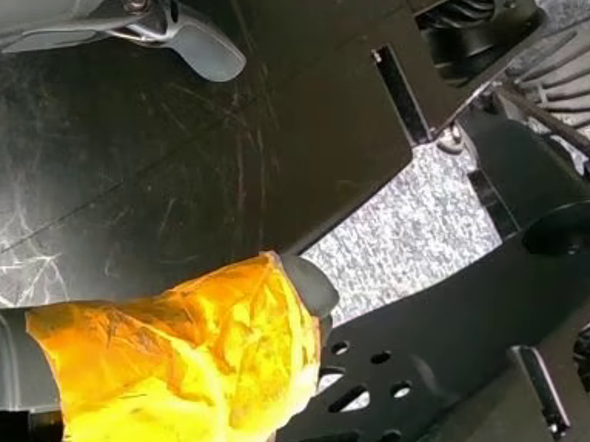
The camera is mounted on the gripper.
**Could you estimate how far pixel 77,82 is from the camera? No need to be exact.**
16 cm

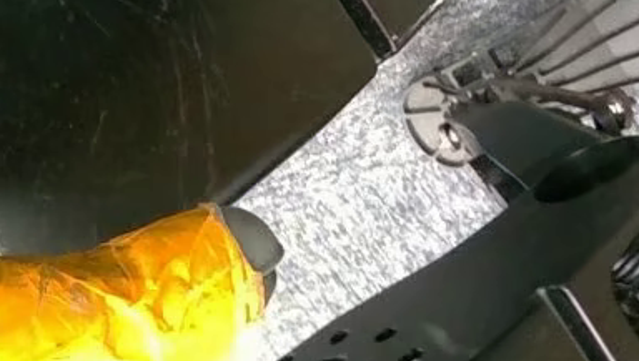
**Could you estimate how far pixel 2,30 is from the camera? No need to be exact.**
16 cm

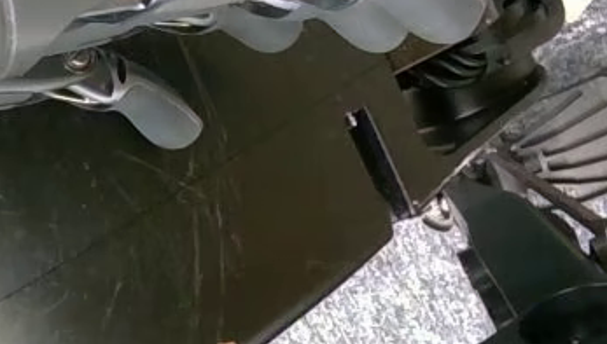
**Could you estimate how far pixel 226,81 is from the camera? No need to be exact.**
19 cm

